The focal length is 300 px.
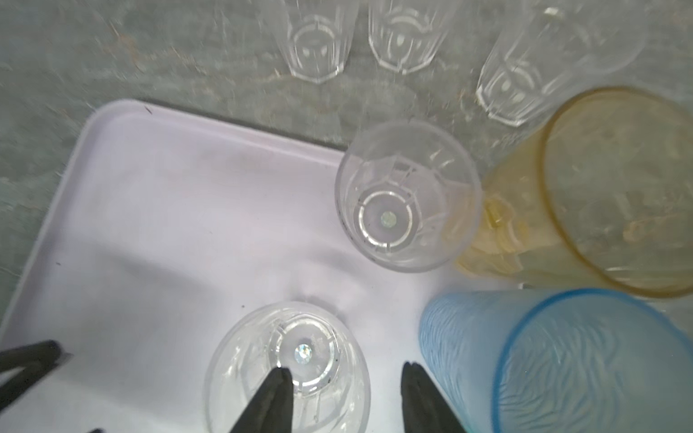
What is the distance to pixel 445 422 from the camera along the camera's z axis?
0.227ft

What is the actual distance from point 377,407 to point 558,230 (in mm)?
188

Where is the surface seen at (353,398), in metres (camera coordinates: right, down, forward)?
(0.005, 0.131, 0.237)

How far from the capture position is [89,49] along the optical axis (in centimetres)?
28.1

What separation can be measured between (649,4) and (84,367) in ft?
1.982

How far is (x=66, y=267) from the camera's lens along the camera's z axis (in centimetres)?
24.7

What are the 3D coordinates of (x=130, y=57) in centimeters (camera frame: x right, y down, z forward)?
(-20.4, -14.1, 28.1)

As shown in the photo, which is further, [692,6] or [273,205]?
[692,6]

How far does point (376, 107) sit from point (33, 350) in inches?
11.18

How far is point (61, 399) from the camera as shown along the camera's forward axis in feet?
0.761

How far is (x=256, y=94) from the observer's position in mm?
278

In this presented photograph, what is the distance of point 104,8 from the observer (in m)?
0.289

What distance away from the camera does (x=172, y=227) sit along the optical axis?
25.4 cm

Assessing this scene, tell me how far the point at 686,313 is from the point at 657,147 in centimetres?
21.7

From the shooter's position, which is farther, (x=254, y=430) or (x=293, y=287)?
(x=293, y=287)

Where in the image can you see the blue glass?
(578, 389)

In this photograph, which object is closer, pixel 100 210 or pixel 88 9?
pixel 100 210

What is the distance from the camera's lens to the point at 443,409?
73mm
